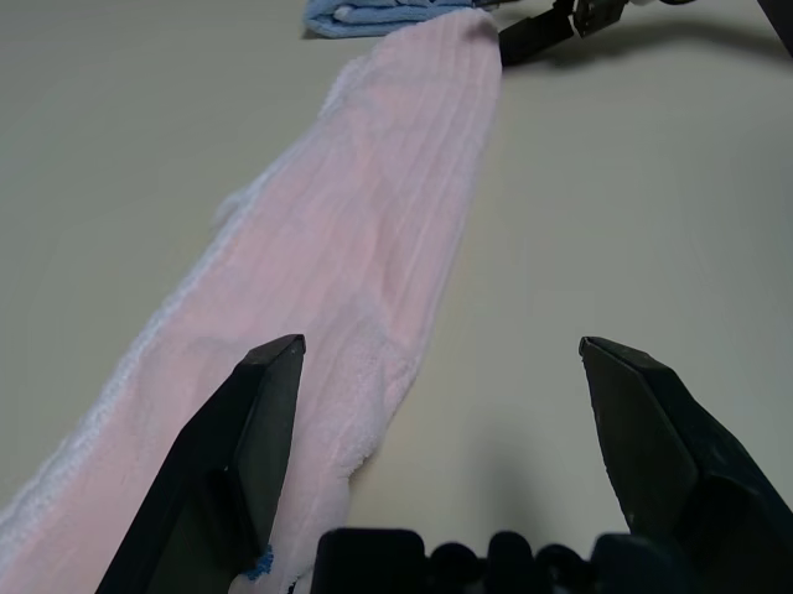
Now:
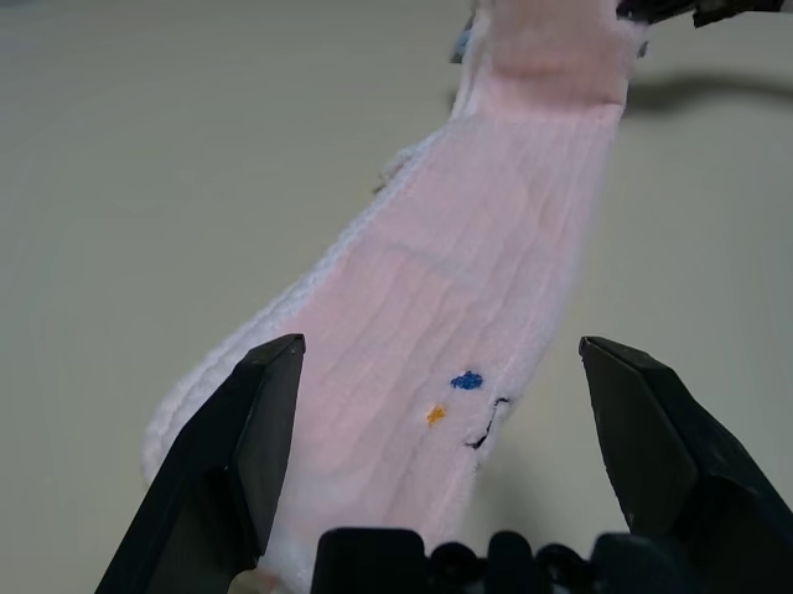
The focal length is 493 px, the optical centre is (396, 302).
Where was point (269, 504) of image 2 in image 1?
on the gripper
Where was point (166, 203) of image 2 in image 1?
out of view
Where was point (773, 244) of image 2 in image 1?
[637, 218]
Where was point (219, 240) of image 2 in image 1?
[34, 323]
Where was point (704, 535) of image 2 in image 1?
on the gripper
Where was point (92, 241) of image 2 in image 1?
out of view
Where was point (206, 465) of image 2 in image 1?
on the gripper
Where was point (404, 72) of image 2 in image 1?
[244, 56]
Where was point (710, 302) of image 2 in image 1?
[583, 301]
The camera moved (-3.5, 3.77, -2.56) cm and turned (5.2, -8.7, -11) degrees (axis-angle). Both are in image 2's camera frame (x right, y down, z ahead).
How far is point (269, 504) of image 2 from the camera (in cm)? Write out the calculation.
In image 1: it moves with the camera, so can't triangulate
Depth by eye ≈ 8.9 cm
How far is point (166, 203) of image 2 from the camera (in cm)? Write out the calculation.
In image 1: out of view, so can't triangulate
Depth by eye ≈ 31.2 cm
